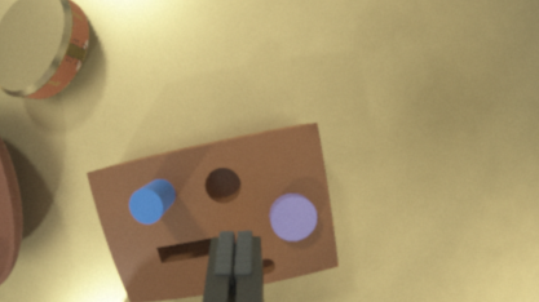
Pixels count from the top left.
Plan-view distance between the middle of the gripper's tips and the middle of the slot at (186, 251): 3.8 centimetres
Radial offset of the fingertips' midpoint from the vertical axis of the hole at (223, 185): 1.8 centimetres
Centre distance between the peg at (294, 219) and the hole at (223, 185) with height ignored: 4.1 centimetres
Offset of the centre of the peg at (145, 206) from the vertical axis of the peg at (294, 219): 7.3 centimetres
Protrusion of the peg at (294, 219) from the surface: 0.8 centimetres
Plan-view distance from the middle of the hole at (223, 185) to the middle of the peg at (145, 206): 3.5 centimetres
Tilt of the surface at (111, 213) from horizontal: 0 degrees
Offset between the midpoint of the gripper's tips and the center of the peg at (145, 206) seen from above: 4.5 centimetres
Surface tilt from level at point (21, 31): 0 degrees
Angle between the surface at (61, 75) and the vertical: 1 degree
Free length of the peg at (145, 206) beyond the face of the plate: 2.7 centimetres
